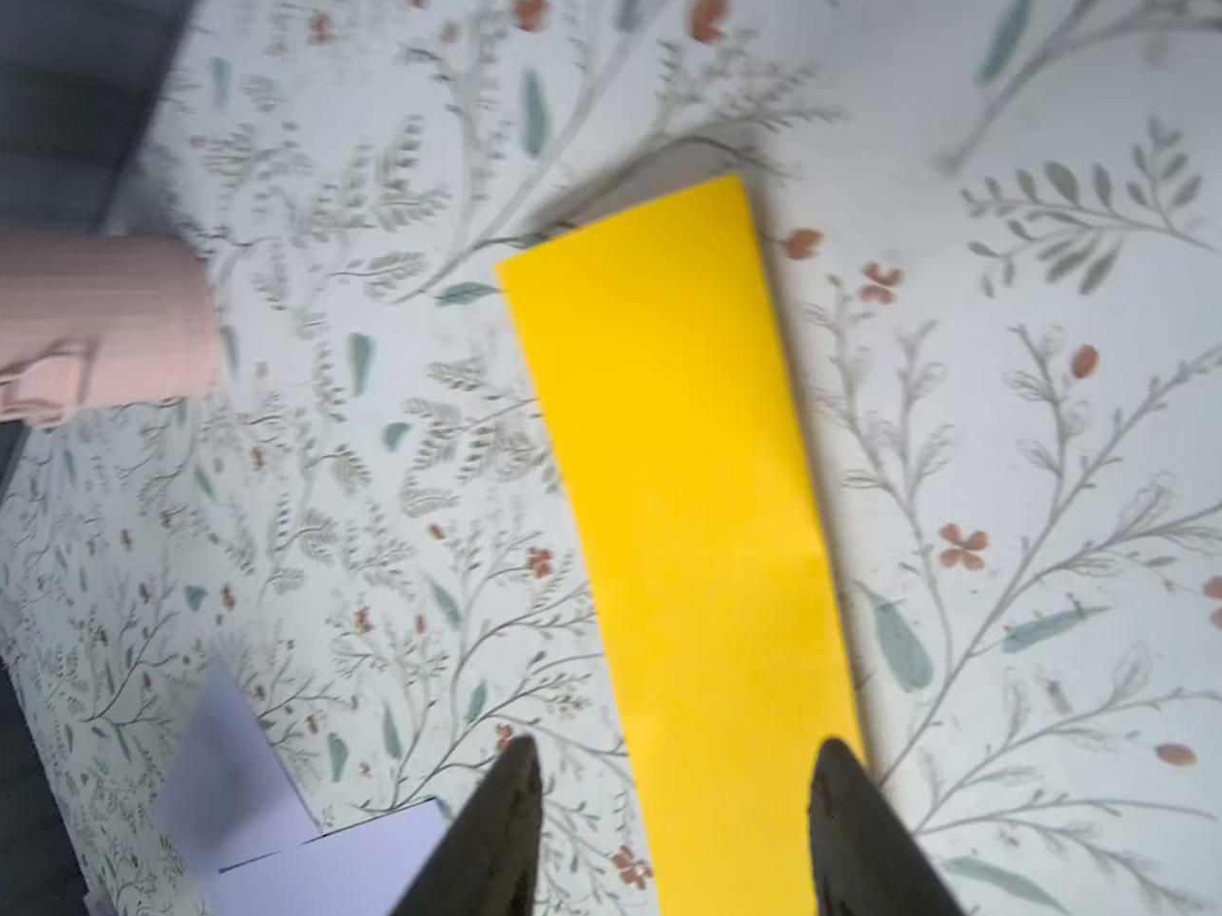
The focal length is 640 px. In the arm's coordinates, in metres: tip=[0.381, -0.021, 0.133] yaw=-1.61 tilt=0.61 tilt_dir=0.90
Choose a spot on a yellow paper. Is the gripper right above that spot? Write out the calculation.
Yellow paper: pixel (665, 440)
Where the gripper would land: (880, 539)
Error right in the image ≈ -0.071 m
Error up in the image ≈ 0.025 m
Image right, in the arm's axes = (cos(yaw), sin(yaw)) = (cos(-1.61), sin(-1.61)) = (-0.039, -0.999)
Image up, in the arm's axes = (-sin(yaw), cos(yaw)) = (0.999, -0.039)
Move = error right * image right + error up * image up = -0.071 * (-0.039, -0.999) + 0.025 * (0.999, -0.039) = (0.028, 0.070) m
New position = tip + move = (0.381, -0.021) + (0.028, 0.070) = (0.409, 0.049) m
Distance to move = sqrt(0.028^2 + 0.070^2) = 0.075 m
Lined up (within 0.02 m)? 0.075 >= 0.02, so no
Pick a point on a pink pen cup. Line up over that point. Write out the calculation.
Pink pen cup: pixel (70, 330)
Where the gripper would land: (880, 539)
Error right in the image ≈ -0.380 m
Error up in the image ≈ 0.059 m
Image right, in the arm's axes = (cos(yaw), sin(yaw)) = (cos(-1.61), sin(-1.61)) = (-0.039, -0.999)
Image up, in the arm's axes = (-sin(yaw), cos(yaw)) = (0.999, -0.039)
Move = error right * image right + error up * image up = -0.380 * (-0.039, -0.999) + 0.059 * (0.999, -0.039) = (0.074, 0.377) m
New position = tip + move = (0.381, -0.021) + (0.074, 0.377) = (0.455, 0.356) m
Distance to move = sqrt(0.074^2 + 0.377^2) = 0.384 m
Lined up to begin with (within 0.02 m)? 0.384 >= 0.02, so no
